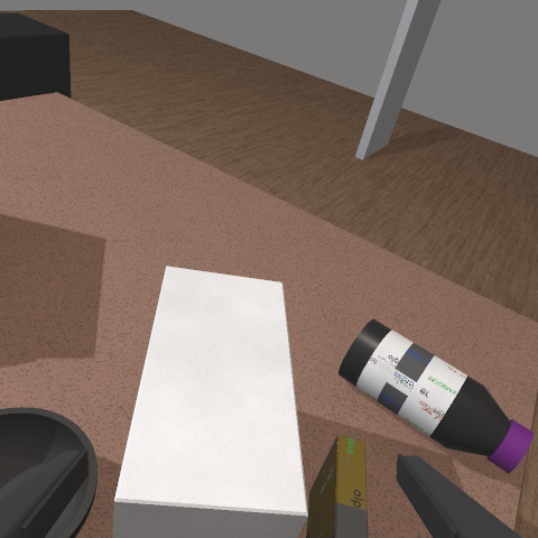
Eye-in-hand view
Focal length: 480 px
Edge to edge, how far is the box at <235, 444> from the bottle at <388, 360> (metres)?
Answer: About 0.06 m.
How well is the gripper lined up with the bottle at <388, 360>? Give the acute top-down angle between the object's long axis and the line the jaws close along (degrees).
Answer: About 38°.
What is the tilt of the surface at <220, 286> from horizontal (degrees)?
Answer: About 0°.
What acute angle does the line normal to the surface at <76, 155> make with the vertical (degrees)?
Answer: About 0°.
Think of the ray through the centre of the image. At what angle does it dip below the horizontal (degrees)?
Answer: About 35°.
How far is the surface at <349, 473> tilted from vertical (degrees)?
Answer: About 90°.
